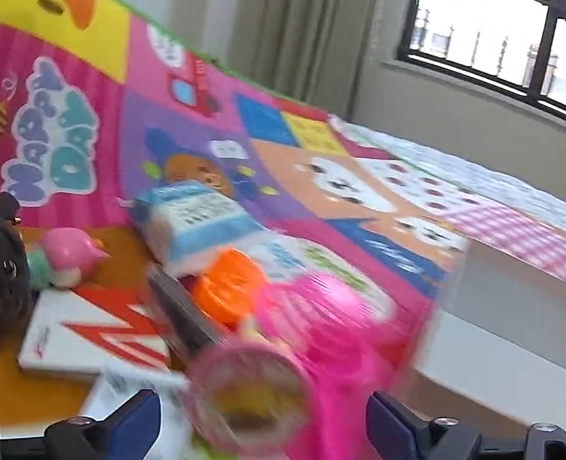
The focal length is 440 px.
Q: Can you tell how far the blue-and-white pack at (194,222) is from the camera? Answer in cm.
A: About 31.3 centimeters
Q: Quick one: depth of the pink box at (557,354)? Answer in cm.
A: About 30.3 centimeters
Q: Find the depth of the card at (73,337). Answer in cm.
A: About 22.5 centimeters
